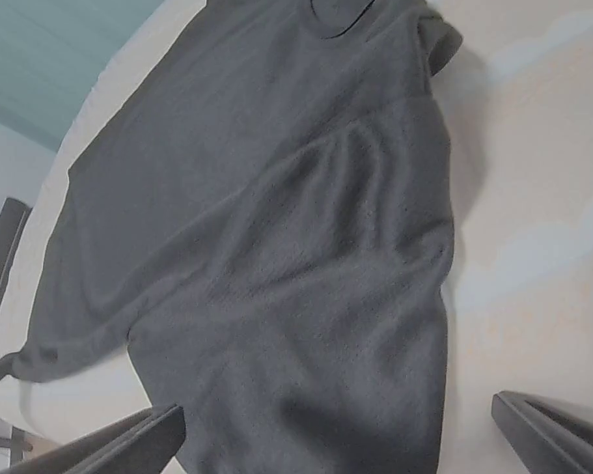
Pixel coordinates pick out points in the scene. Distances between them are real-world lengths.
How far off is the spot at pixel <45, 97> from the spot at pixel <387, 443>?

264.3cm

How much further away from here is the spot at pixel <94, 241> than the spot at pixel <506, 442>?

24.8cm

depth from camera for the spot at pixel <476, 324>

8.7cm

